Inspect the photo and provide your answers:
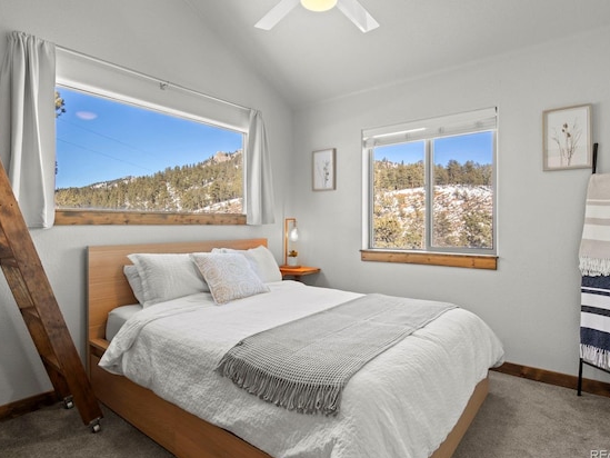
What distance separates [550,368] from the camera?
2851 millimetres

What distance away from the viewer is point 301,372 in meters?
1.47

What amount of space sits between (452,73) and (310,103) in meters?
1.55

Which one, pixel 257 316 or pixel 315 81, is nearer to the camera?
pixel 257 316

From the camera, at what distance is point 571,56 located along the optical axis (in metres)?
2.74

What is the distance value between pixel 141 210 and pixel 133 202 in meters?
0.08

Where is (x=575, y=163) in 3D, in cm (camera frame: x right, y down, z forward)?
(194, -47, 272)

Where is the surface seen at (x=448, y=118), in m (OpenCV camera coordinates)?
(1.26, -0.97, 3.32)

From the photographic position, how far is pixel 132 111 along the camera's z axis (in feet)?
10.0

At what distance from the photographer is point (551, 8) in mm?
2582

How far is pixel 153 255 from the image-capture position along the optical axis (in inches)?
111

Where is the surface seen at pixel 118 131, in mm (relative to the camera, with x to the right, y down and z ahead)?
(-1466, -764, 2985)

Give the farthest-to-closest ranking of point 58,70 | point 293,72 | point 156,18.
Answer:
point 293,72 → point 156,18 → point 58,70

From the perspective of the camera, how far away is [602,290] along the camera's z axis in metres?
2.48

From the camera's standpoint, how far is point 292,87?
13.3ft

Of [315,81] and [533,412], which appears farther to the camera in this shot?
[315,81]

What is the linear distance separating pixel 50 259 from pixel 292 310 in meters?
1.65

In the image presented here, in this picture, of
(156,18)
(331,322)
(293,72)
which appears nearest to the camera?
(331,322)

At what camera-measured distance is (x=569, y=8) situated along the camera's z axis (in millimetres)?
2548

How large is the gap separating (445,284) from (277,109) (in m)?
2.53

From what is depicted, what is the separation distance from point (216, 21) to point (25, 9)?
4.85 ft

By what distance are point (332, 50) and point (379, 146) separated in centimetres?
100

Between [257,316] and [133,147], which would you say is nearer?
[257,316]
